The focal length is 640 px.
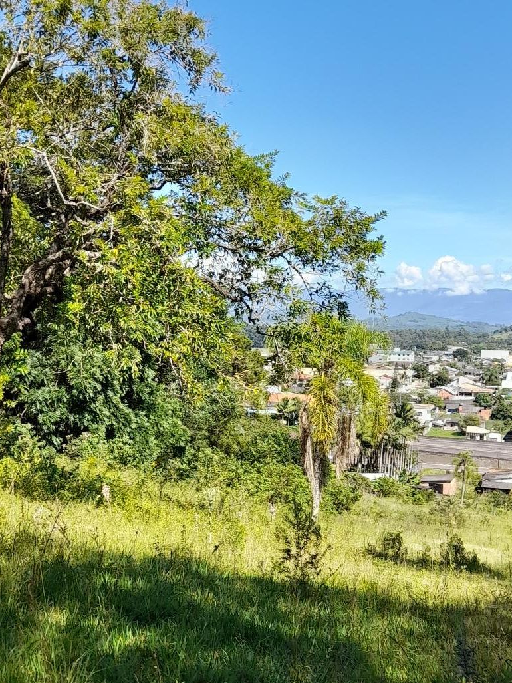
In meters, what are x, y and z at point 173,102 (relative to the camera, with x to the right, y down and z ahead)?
(-1.34, -3.75, 10.48)

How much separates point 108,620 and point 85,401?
42.3 feet

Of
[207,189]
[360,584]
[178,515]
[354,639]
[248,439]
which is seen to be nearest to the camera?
[354,639]

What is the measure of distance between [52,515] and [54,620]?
2724mm

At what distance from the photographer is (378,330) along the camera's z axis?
924 inches

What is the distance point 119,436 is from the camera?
52.7 ft

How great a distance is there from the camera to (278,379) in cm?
1132

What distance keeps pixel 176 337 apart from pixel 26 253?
4606mm

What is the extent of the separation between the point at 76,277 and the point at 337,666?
863 cm

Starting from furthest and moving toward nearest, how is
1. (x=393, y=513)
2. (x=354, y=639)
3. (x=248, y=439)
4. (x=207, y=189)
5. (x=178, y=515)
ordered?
(x=393, y=513), (x=248, y=439), (x=207, y=189), (x=178, y=515), (x=354, y=639)

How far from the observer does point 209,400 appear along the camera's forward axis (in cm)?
2282

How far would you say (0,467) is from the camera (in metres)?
8.11

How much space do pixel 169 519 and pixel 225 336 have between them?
11.2 feet

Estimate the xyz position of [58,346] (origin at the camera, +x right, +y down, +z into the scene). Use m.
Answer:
(-4.77, 0.15, 15.10)

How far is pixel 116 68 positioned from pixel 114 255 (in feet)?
11.3

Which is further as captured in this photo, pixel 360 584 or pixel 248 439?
pixel 248 439

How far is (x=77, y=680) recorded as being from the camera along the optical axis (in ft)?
7.77

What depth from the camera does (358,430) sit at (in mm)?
42487

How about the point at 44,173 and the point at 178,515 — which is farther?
the point at 44,173

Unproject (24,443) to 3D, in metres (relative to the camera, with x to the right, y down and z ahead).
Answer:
(-4.80, 2.11, 12.79)

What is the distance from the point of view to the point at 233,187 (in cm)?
1043

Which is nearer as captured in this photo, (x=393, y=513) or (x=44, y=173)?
(x=44, y=173)

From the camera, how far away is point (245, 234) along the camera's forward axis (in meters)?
10.5
